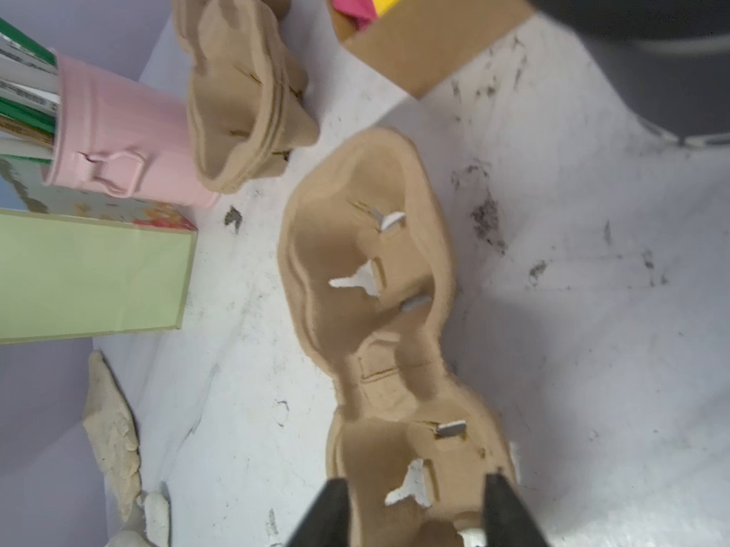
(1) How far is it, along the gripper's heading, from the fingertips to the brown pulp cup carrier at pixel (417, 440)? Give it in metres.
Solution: 0.087 m.
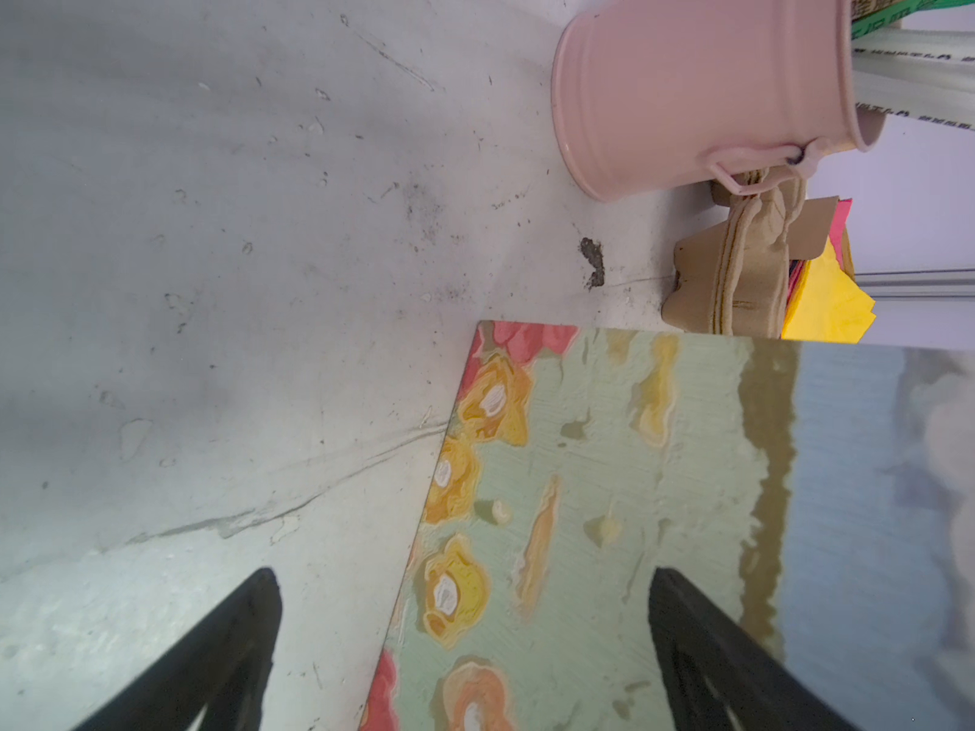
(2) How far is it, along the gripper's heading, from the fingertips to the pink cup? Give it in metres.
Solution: 0.128 m.
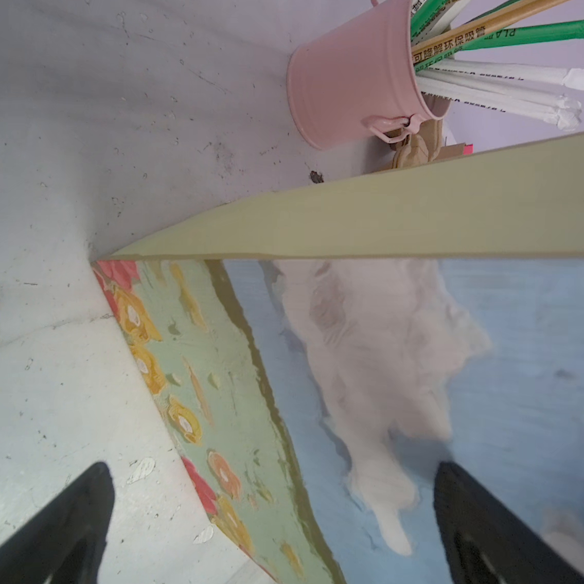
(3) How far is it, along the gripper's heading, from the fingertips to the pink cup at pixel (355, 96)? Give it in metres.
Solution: 0.253 m.
